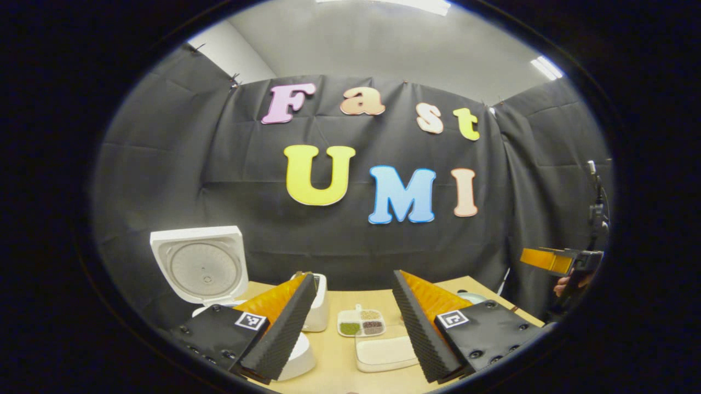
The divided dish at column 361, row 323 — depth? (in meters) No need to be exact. approximately 0.51 m
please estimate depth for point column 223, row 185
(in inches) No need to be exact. approximately 32 in
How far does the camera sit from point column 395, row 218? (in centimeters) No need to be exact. approximately 90 cm
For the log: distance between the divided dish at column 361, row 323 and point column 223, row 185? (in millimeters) approximately 1034 mm
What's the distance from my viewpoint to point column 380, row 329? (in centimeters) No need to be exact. approximately 47 cm
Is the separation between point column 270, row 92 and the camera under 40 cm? no
